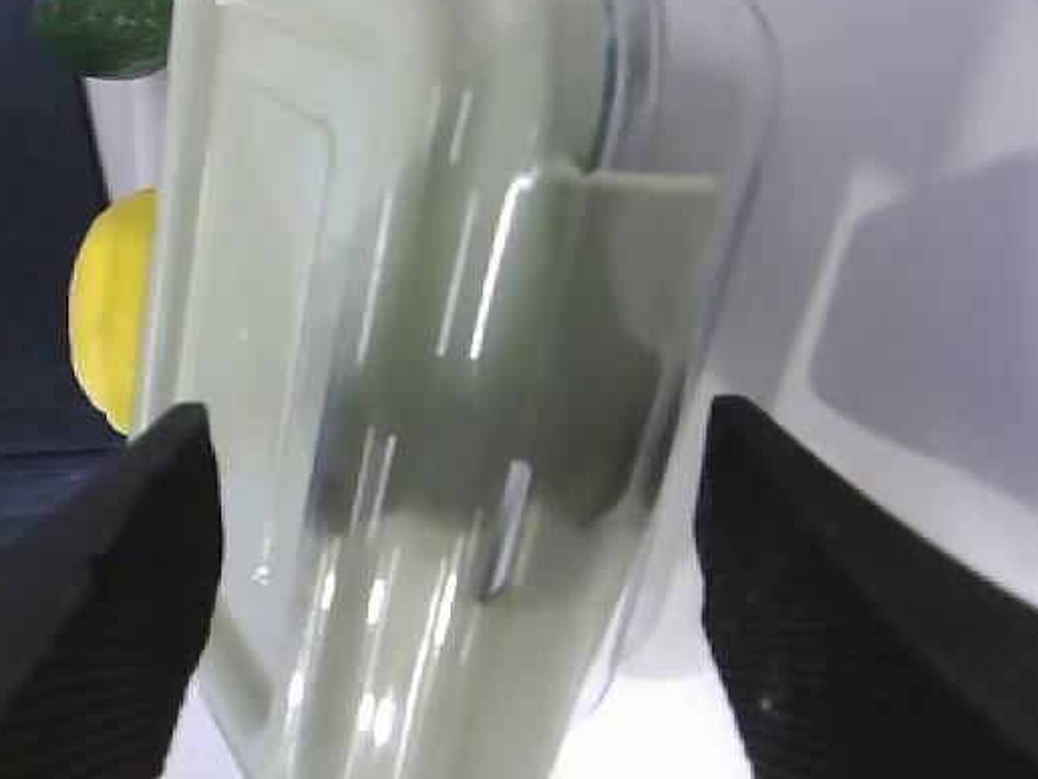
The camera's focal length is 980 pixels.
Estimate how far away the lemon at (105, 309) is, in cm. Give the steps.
Actual span ≈ 5.7 cm
Edge pixels: (94, 406), (118, 202)
Span in pixels = √((118 - 94)² + (406 - 202)²) = 205 px
Depth = focal length × actual span / span in pixels = 980 × 5.7 / 205 = 27.2 cm
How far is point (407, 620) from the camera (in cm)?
11.7
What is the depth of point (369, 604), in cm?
12.1
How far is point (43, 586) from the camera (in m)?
0.08
